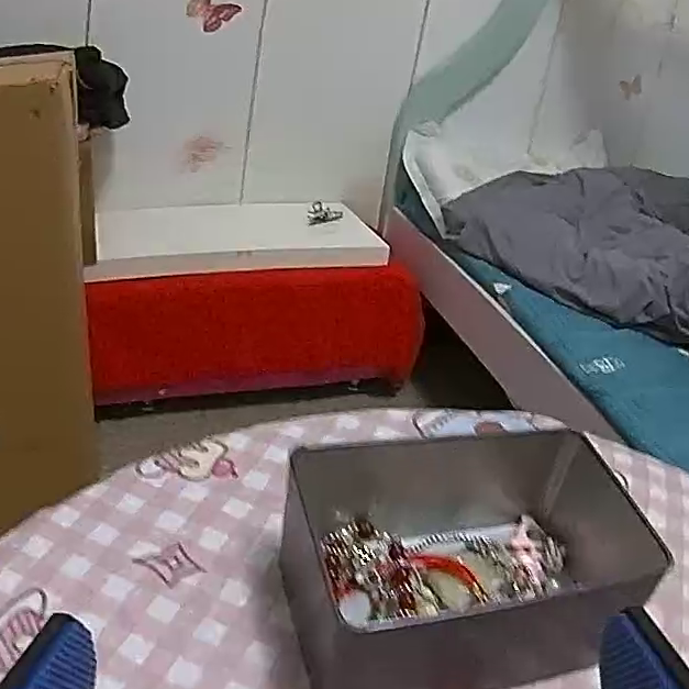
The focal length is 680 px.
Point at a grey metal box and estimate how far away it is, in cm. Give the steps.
Pixel: (419, 485)
Edge pixels: (449, 438), (503, 688)
Apparent size = sqrt((503 - 449)^2 + (688 - 438)^2) = 256 px
Physical size: about 11.2 cm
Distance = focal length * physical size / apparent size = 680 * 11.2 / 256 = 29.7 cm
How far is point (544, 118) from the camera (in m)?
1.692
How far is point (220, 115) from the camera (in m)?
1.448
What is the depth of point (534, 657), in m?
0.260
